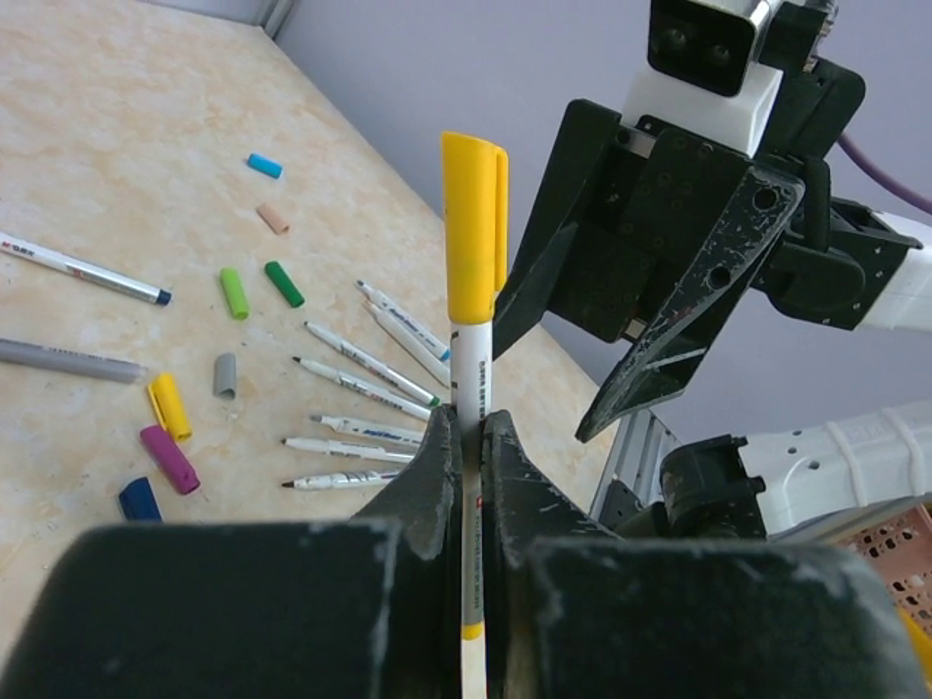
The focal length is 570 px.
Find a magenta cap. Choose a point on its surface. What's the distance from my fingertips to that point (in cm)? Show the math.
Where the fingertips would meet: pixel (477, 423), depth ≈ 14.9 cm
Magenta cap: pixel (172, 462), depth ≈ 30.6 cm
Ahead = object depth − fingertip depth = 30.6 − 14.9 = 15.7 cm
Right of the fingertips ≈ -16.4 cm
Down from the fingertips ≈ 4.2 cm
Distance = √(ahead² + right² + down²) = √(15.7² + (-16.4)² + 4.2²) = 23.1 cm
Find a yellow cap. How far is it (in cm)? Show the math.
Position in the image: (474, 160)
Opposite edges: (474, 139), (474, 324)
Apparent size = 324 − 139 = 185 px
Physical size ≈ 4.0 cm
Distance from the camera = focal length × physical size ÷ apparent size = 570 × 4.0 ÷ 185 = 12.3 cm
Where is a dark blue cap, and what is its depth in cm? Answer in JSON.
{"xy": [137, 501], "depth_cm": 28.2}
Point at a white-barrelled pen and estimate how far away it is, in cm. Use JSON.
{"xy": [344, 379], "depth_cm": 43.6}
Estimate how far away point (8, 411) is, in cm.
27.7
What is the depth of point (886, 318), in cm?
32.4
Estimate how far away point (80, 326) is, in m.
0.328
